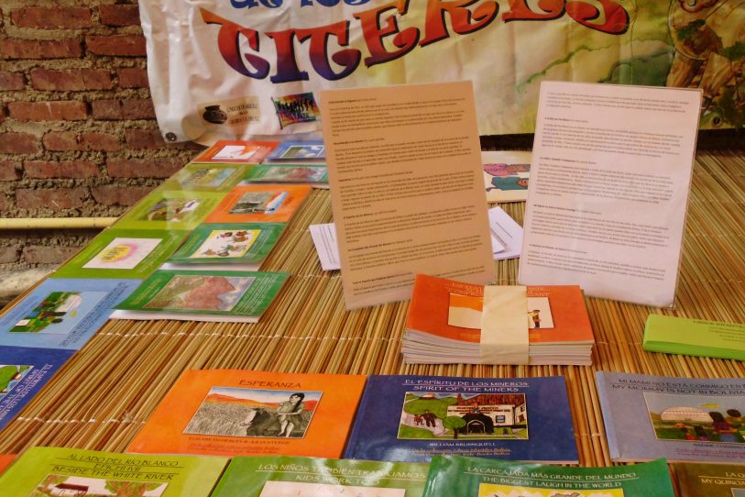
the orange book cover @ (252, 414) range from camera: 0.866 m.
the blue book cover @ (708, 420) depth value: 0.854 m.
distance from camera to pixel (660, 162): 1.016 m.
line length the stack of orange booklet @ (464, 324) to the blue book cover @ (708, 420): 0.285 m.
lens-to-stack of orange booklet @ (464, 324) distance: 0.976 m.
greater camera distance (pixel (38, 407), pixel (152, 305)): Pixel (152, 305).
